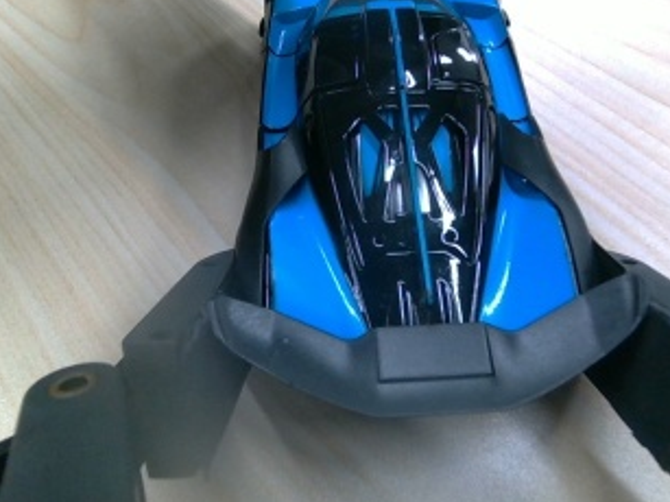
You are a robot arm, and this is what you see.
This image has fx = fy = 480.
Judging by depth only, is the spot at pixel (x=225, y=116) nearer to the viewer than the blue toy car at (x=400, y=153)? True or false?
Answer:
false
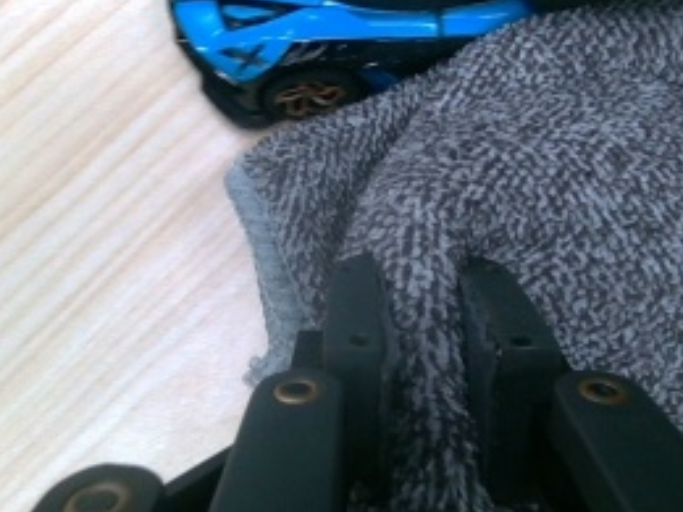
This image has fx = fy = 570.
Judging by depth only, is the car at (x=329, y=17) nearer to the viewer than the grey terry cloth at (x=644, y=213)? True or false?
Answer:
false
